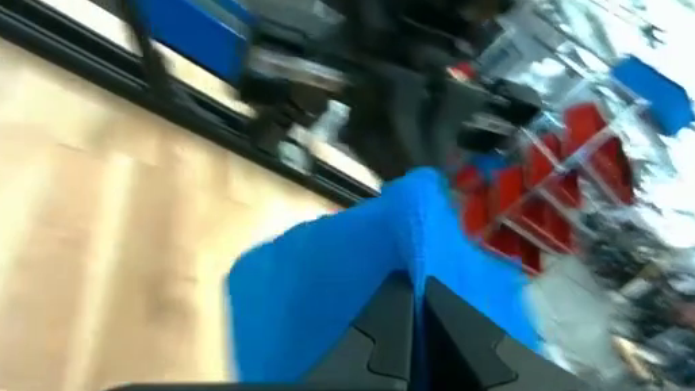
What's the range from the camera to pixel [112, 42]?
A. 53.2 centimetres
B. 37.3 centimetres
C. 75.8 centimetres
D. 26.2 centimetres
A. 53.2 centimetres
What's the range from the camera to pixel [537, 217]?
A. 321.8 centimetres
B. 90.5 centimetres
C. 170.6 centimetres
A. 321.8 centimetres
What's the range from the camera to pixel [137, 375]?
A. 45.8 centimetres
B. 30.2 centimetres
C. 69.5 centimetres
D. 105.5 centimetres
B. 30.2 centimetres
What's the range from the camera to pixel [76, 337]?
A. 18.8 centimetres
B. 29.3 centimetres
B. 29.3 centimetres
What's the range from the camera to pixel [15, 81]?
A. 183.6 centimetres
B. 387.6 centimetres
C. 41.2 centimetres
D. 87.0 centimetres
C. 41.2 centimetres
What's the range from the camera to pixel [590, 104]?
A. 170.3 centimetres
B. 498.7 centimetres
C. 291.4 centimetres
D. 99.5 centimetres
C. 291.4 centimetres
